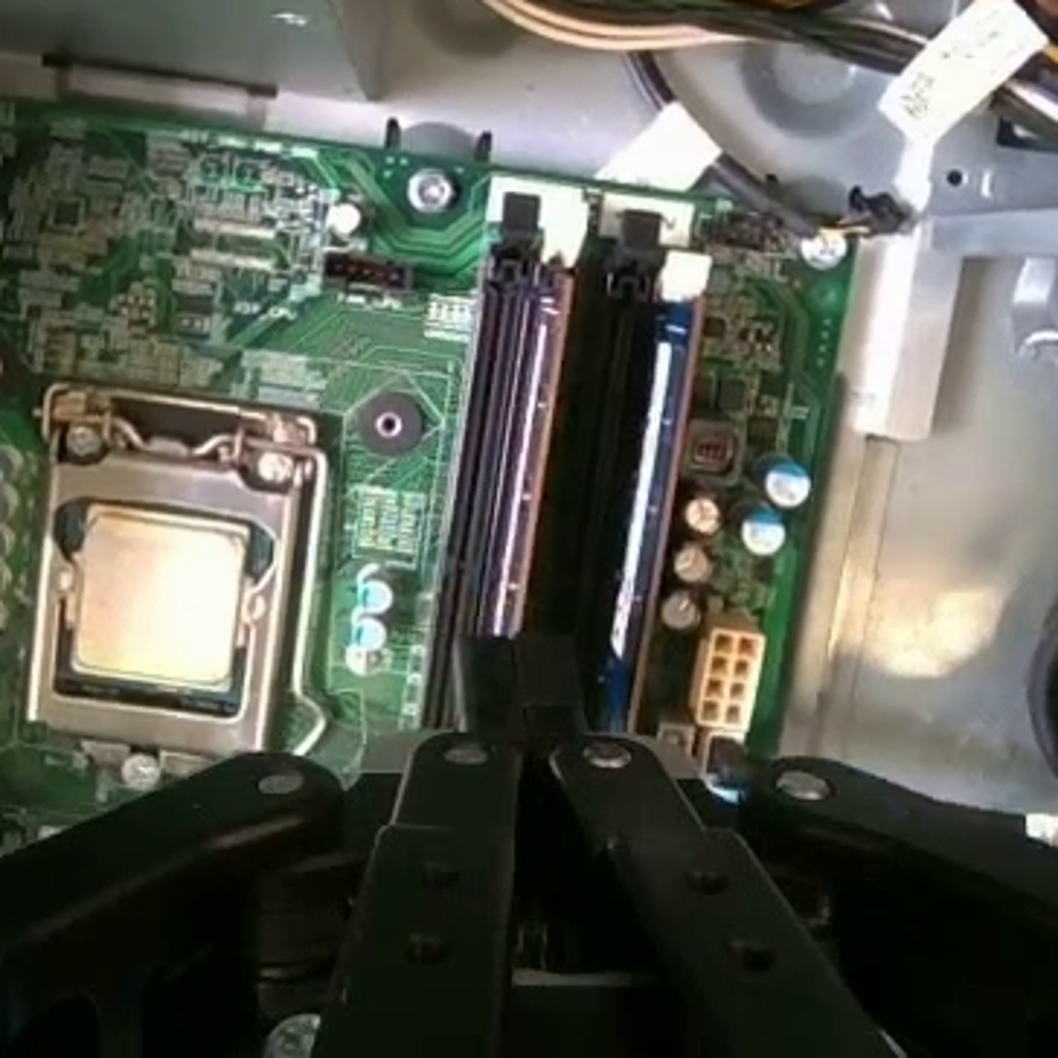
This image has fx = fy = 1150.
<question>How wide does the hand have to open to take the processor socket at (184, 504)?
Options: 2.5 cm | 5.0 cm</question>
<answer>5.0 cm</answer>
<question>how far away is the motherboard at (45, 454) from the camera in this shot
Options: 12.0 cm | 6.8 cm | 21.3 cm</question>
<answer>21.3 cm</answer>
